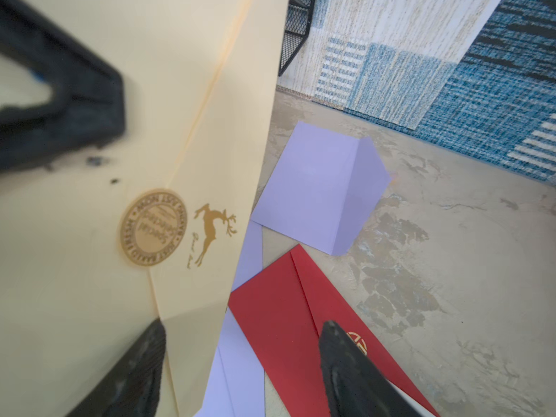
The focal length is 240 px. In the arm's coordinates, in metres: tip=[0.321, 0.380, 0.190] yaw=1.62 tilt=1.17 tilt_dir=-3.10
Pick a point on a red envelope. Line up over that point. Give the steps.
Red envelope: at (284, 302)
Going straight down, the gripper lands at: (241, 388)
Offset right in the picture ≈ 0.047 m
Offset up in the picture ≈ 0.072 m
Picture right, in the arm's axes = (cos(yaw), sin(yaw)) = (cos(1.62), sin(1.62)) = (-0.049, 0.999)
Picture up, in the arm's axes = (-sin(yaw), cos(yaw)) = (-0.999, -0.049)
Move = offset right * picture right + offset up * picture up = 0.047 * (-0.049, 0.999) + 0.072 * (-0.999, -0.049) = (-0.074, 0.043) m
Goal = tip + move = (0.321, 0.380) + (-0.074, 0.043) = (0.247, 0.423) m
Length of the move = sqrt((-0.074)^2 + 0.043^2) = 0.086 m
Lined up before moving (within 0.02 m)? 0.086 >= 0.02, so no
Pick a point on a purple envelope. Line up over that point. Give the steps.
Purple envelope: at (329, 180)
Going straight down, the gripper lands at: (241, 388)
Offset right in the picture ≈ 0.131 m
Offset up in the picture ≈ 0.241 m
Picture right, in the arm's axes = (cos(yaw), sin(yaw)) = (cos(1.62), sin(1.62)) = (-0.049, 0.999)
Picture up, in the arm's axes = (-sin(yaw), cos(yaw)) = (-0.999, -0.049)
Move = offset right * picture right + offset up * picture up = 0.131 * (-0.049, 0.999) + 0.241 * (-0.999, -0.049) = (-0.247, 0.119) m
Goal = tip + move = (0.321, 0.380) + (-0.247, 0.119) = (0.074, 0.499) m
Length of the move = sqrt((-0.247)^2 + 0.119^2) = 0.274 m
Lined up before moving (within 0.02 m)? 0.274 >= 0.02, so no
